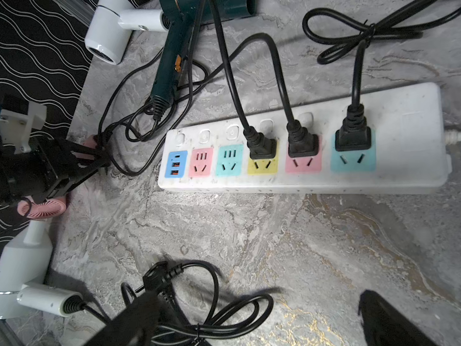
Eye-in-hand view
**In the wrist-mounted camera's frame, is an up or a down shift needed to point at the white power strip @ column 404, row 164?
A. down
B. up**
B

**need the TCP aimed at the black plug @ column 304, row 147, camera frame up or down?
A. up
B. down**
A

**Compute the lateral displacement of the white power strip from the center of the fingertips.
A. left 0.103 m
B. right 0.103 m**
B

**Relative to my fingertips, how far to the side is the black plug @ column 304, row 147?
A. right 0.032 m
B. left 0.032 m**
A

